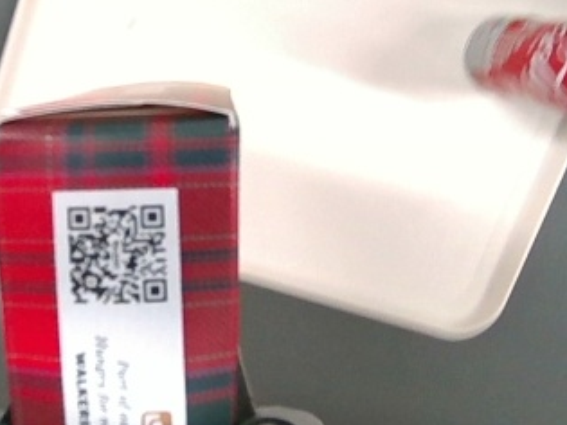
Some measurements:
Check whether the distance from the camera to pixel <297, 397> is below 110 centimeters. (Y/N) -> Y
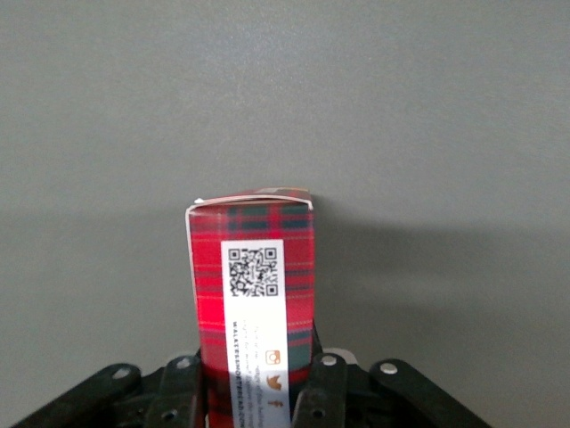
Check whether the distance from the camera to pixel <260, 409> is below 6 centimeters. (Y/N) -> N
